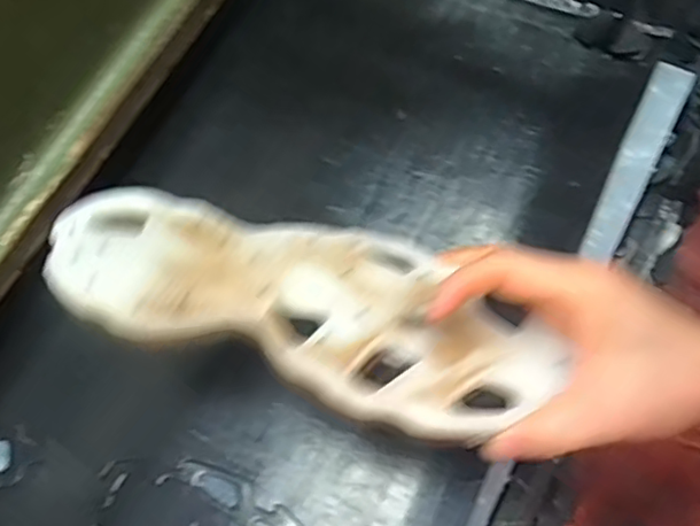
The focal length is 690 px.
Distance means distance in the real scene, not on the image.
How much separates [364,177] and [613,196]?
0.17 m

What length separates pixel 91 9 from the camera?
0.41m

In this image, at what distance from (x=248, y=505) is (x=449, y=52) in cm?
34.1

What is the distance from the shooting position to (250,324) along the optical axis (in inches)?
12.84

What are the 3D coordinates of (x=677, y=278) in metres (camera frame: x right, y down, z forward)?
(0.230, 0.011, 0.485)

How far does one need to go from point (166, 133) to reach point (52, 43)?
0.335 ft

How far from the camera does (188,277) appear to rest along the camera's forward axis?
1.095ft

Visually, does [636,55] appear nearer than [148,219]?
No

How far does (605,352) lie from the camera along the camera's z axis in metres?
0.29

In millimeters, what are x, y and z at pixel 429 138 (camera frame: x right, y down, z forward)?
(56, -87, 483)

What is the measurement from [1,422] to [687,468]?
0.42 metres

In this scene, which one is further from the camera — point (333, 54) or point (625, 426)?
point (333, 54)

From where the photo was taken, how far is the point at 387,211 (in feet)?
1.52

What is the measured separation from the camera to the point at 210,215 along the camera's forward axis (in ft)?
1.23

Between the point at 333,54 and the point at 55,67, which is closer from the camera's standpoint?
the point at 55,67

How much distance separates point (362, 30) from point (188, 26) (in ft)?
0.42

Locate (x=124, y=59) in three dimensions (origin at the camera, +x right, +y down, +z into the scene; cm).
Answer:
(-14.5, -13.1, 44.6)

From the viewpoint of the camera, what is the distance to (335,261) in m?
0.36

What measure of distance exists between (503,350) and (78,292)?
20.3 cm

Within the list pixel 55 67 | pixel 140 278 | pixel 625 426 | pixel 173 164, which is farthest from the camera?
pixel 173 164

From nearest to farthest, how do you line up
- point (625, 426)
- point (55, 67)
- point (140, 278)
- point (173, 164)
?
point (625, 426)
point (140, 278)
point (55, 67)
point (173, 164)

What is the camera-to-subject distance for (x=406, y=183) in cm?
47.1

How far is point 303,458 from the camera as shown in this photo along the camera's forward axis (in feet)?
1.32
